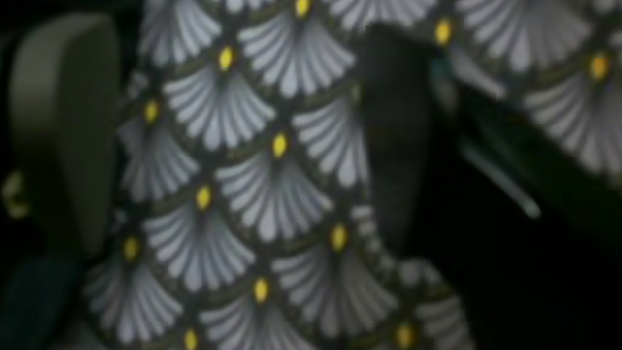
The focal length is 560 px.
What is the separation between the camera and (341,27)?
0.154 m

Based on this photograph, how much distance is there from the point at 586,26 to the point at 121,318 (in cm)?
14.6

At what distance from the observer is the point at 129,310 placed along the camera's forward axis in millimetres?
158

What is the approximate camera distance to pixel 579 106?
0.500 feet

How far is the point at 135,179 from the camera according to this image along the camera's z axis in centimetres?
15.7

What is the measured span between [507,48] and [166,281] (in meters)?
0.111

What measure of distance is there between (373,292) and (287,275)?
0.89 inches

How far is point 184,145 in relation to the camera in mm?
156

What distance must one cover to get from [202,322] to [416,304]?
0.057 meters

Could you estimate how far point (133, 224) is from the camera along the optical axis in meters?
0.157

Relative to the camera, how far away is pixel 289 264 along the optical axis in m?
0.157

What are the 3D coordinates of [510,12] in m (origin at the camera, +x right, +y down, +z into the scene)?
(0.052, -0.043, 0.151)

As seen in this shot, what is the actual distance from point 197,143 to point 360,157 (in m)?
0.045

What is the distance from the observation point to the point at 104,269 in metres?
0.158

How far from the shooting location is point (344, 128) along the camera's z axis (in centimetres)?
15.6

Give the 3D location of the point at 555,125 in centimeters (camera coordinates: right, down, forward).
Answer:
(6.2, -1.3, 15.3)

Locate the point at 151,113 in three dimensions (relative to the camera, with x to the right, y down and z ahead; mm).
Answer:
(-46, -17, 156)
